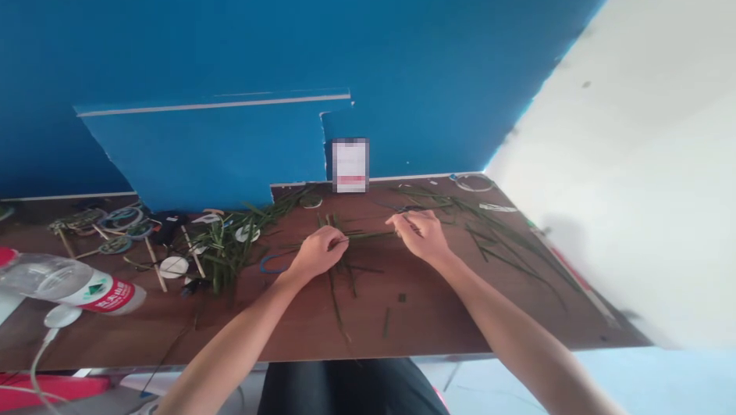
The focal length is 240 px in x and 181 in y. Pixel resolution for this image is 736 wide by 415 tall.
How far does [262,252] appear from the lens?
1.485 ft

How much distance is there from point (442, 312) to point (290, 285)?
24.0 centimetres

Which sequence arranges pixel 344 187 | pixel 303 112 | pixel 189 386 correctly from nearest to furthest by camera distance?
pixel 189 386 → pixel 303 112 → pixel 344 187

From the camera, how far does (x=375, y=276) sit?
16.84 inches

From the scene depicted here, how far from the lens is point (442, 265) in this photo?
0.399m

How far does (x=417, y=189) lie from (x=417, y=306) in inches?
14.29

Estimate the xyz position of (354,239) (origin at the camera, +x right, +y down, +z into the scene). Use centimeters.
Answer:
(-2.8, 8.5, 48.9)

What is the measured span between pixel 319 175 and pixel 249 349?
16.60 inches

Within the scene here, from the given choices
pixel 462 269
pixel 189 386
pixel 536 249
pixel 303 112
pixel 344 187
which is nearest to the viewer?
pixel 189 386

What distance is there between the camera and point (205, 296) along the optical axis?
1.190ft

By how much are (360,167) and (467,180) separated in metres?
0.288

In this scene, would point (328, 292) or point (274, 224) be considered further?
point (274, 224)

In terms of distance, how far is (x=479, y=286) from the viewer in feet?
1.247

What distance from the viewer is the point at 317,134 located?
1.586ft

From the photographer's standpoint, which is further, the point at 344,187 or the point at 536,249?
the point at 344,187

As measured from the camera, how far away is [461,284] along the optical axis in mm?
387

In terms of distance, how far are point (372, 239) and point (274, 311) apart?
249 millimetres

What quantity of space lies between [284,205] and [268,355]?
38.3cm

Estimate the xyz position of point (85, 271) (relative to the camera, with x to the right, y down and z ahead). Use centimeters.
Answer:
(-37.2, 11.2, 25.6)

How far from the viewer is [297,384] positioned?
16.33 inches

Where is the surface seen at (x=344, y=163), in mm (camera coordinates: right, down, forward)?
(-56, -130, 554)

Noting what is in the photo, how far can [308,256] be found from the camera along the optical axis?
0.389m

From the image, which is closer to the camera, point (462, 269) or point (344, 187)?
point (462, 269)
